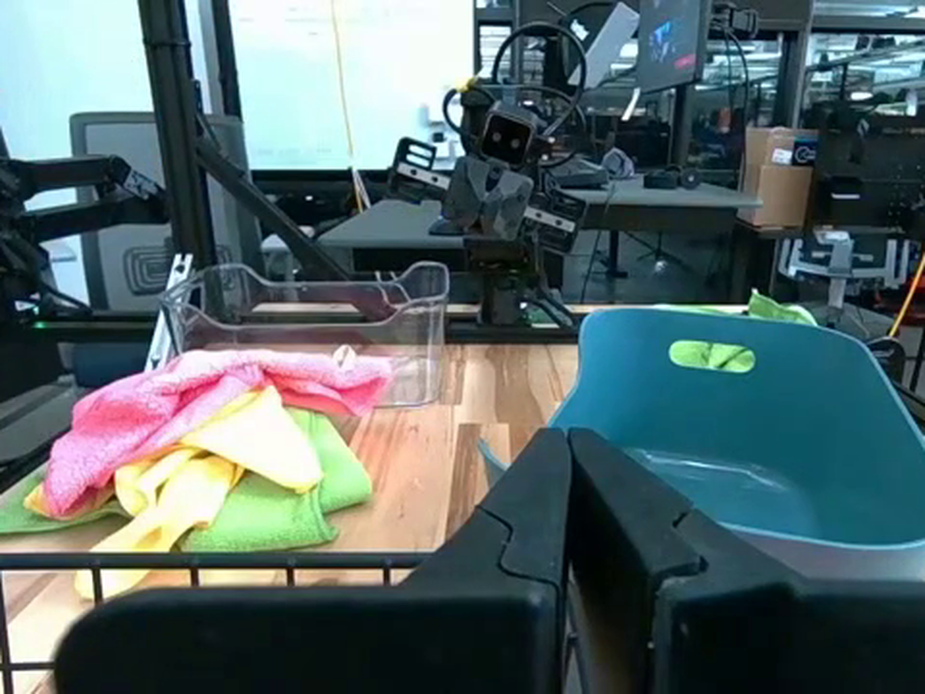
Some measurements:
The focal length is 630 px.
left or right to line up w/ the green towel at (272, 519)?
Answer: left
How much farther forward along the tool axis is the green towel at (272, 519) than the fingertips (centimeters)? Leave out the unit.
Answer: 23.2
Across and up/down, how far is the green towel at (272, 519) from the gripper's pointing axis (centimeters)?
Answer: 16.1 to the left, 18.1 down
